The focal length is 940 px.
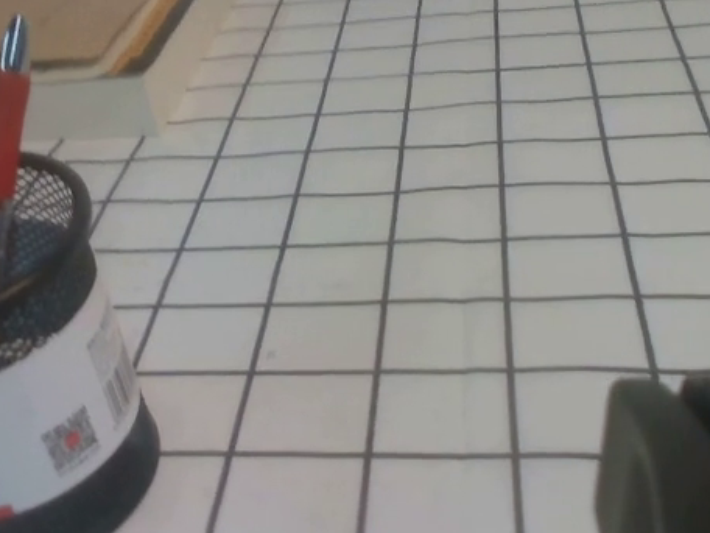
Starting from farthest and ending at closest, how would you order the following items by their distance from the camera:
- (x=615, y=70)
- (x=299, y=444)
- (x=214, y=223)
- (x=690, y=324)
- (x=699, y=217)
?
1. (x=615, y=70)
2. (x=214, y=223)
3. (x=699, y=217)
4. (x=690, y=324)
5. (x=299, y=444)

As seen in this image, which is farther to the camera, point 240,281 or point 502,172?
point 502,172

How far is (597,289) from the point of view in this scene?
365 mm

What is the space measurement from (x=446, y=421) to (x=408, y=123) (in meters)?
0.208

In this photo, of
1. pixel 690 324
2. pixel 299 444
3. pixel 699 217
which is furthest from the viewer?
pixel 699 217

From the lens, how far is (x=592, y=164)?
17.12 inches

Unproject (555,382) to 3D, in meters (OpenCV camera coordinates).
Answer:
(0.069, 0.040, 0.328)

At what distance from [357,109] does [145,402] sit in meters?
0.235

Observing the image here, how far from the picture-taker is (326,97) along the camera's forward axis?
521mm

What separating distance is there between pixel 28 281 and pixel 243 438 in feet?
0.352

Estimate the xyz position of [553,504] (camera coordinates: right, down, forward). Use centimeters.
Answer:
(6.0, 7.2, 28.8)

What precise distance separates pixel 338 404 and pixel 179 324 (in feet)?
0.274

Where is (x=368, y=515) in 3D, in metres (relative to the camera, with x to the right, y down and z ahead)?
(0.004, 0.077, 0.293)

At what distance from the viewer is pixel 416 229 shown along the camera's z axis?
1.346 ft

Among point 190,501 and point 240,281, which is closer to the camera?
point 190,501

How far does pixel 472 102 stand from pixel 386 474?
250mm

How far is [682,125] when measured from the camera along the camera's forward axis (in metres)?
0.452

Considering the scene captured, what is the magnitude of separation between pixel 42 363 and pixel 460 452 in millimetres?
135

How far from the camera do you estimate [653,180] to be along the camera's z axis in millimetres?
419

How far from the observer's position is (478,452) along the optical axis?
0.307m

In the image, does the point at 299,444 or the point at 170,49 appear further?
the point at 170,49

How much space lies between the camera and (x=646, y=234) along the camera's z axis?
1.275 ft

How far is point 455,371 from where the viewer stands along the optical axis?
33.8 centimetres
